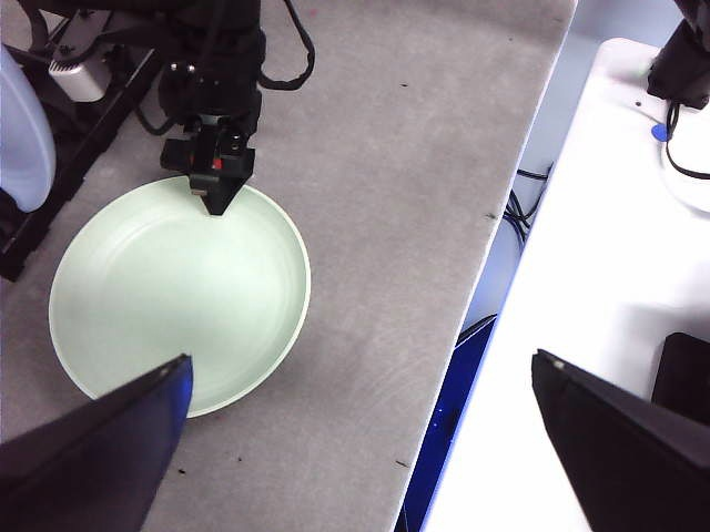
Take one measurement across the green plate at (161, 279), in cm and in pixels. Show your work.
Actual span ≈ 19.8 cm
Edges: (57, 270), (303, 318)
Apparent span = sqrt((303 - 57)^2 + (318 - 270)^2) = 251 px
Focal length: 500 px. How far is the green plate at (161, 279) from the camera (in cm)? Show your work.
Depth = focal length * actual span / apparent span = 500 * 19.8 / 251 = 39.4 cm
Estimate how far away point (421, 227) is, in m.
0.436
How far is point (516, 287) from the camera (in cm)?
41.9
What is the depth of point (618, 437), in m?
0.096
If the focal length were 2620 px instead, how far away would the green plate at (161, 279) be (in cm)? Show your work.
Depth = focal length * actual span / apparent span = 2620 * 19.8 / 251 = 206.7 cm
